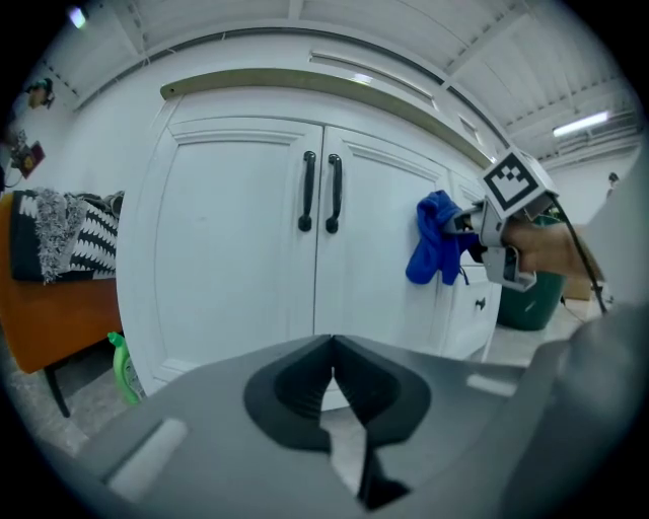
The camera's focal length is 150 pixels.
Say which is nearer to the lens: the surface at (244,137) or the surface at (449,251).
the surface at (244,137)
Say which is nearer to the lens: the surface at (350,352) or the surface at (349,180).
the surface at (350,352)
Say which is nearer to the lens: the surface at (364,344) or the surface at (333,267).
the surface at (364,344)
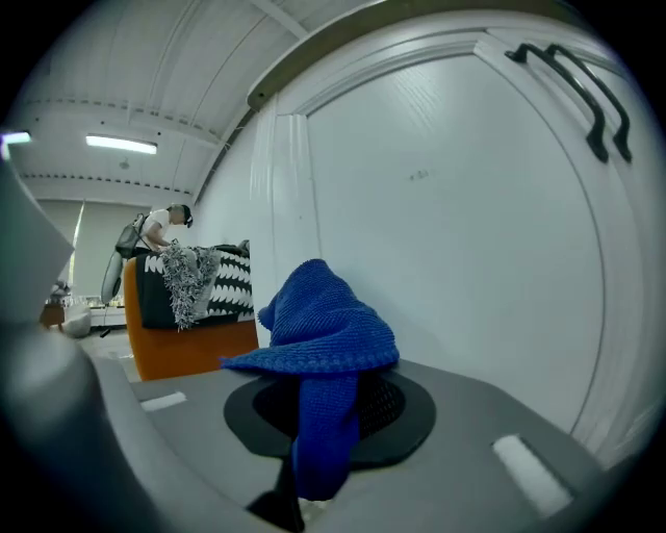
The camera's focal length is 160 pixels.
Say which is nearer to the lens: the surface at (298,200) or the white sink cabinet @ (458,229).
the white sink cabinet @ (458,229)
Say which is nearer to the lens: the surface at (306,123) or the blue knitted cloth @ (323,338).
the blue knitted cloth @ (323,338)
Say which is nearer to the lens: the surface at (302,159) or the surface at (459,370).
the surface at (459,370)
